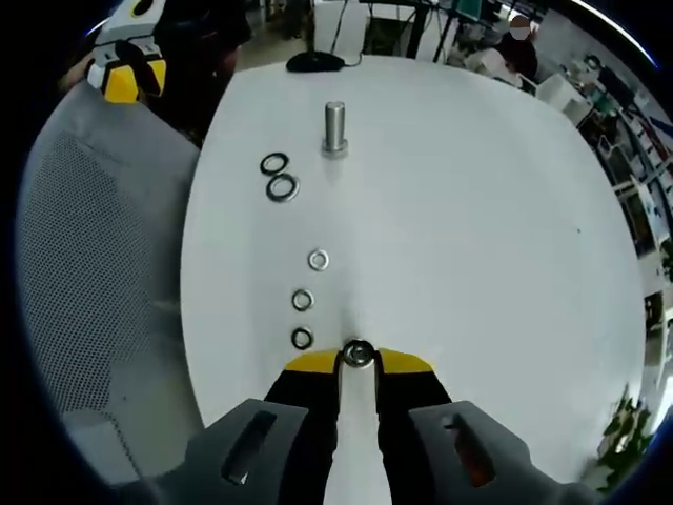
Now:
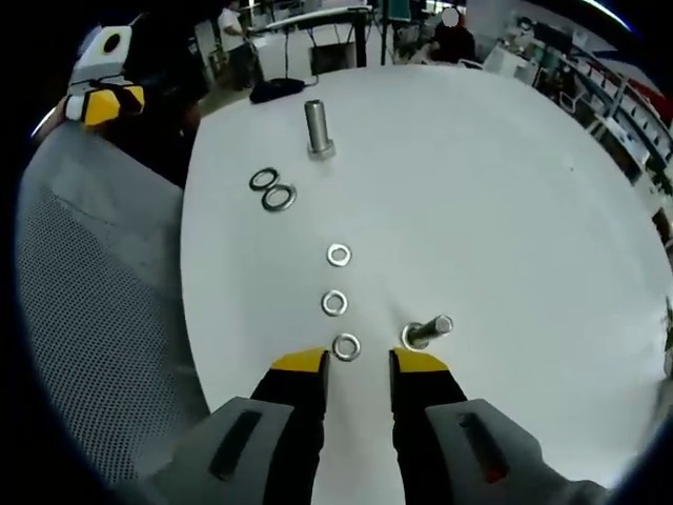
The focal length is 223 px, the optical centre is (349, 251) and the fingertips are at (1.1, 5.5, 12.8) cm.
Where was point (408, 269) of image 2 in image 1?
[375, 289]
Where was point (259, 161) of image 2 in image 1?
[274, 142]
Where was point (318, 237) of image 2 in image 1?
[306, 237]
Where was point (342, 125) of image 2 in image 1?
[363, 120]
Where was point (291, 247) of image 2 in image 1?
[281, 241]
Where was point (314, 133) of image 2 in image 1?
[331, 133]
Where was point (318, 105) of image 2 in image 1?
[339, 109]
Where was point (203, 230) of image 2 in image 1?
[210, 201]
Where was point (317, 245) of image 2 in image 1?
[303, 245]
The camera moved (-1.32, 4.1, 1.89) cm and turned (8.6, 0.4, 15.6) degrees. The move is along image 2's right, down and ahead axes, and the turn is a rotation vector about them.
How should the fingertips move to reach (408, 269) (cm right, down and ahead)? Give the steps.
Match in image 1: (375, 289)
Lens distortion: small
Without the rotation = (375, 289) rotated by (-8.6, -0.4, -15.6) degrees = (389, 316)
Parallax in y = 316 - 269 = 47 px
Pixels from centre = 316 - 251 = 65 px
Depth = (focal length * move down - pixels from centre * move ahead) / parallax = (223 * 4.1 - 65 * 1.89) / 47 = (914.3 - 122.85) / 47 = 791.45 / 47 = 16.8 cm
Right of the camera: about 4.6 cm
Down from the camera: about 1.4 cm
Offset = (right, down, depth) - fingertips = (4.6, 1.4, 16.8) - (1.1, 5.5, 12.8) = (3.5, -4.1, 4.0) cm
Between the fingers? no
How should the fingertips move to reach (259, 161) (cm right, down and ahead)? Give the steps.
Match in image 1: (274, 142)
Lens distortion: large, but it has little effect on this depth
Without the rotation = (274, 142) rotated by (-8.6, -0.4, -15.6) degrees = (255, 203)
Parallax in y = 203 - 161 = 42 px
Pixels from centre = 203 - 251 = -48 px
Depth = (focal length * move down - pixels from centre * move ahead) / parallax = (223 * 4.1 - (-48) * 1.89) / 42 = (914.3 - (-90.72)) / 42 = 1005.02 / 42 = 23.9 cm
Right of the camera: about -10.9 cm
Down from the camera: about -10.9 cm
Offset = (right, down, depth) - fingertips = (-10.9, -10.9, 23.9) - (1.1, 5.5, 12.8) = (-12.0, -16.4, 11.1) cm
Between the fingers? no
